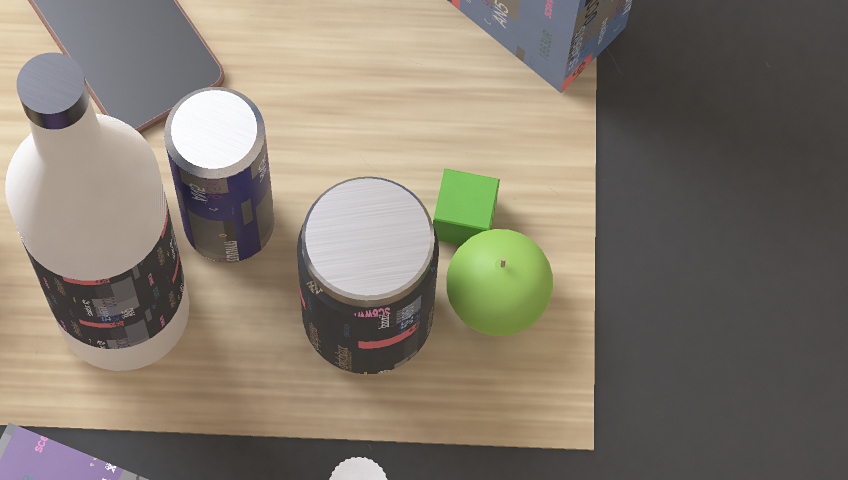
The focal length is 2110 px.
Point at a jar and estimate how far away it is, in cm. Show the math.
Position in the image: (367, 274)
Edge pixels: (299, 275), (436, 275)
Span in the image = 436 - 299 = 137 px
Actual span ≈ 7.2 cm
Distance from the camera = focal length * actual span / span in the image = 2110 * 7.2 / 137 = 110.9 cm
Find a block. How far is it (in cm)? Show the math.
Position in the image: (464, 206)
Edge pixels: (458, 244), (472, 174)
Span in the image = sqrt((472 - 458)^2 + (244 - 174)^2) = 71 px
Actual span ≈ 4.2 cm
Distance from the camera = focal length * actual span / span in the image = 2110 * 4.2 / 71 = 124.8 cm
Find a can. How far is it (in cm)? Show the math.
Position in the image: (221, 173)
Edge pixels: (174, 182), (268, 166)
Span in the image = sqrt((268 - 174)^2 + (182 - 166)^2) = 95 px
Actual span ≈ 5.1 cm
Distance from the camera = focal length * actual span / span in the image = 2110 * 5.1 / 95 = 113.3 cm
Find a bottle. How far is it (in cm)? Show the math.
Position in the image: (95, 222)
Edge pixels: (21, 238), (161, 182)
Span in the image = sqrt((161 - 21)^2 + (238 - 182)^2) = 151 px
Actual span ≈ 7.4 cm
Distance from the camera = focal length * actual span / span in the image = 2110 * 7.4 / 151 = 103.4 cm
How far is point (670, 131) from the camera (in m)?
1.266
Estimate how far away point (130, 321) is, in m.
1.128
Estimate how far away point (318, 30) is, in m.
1.282
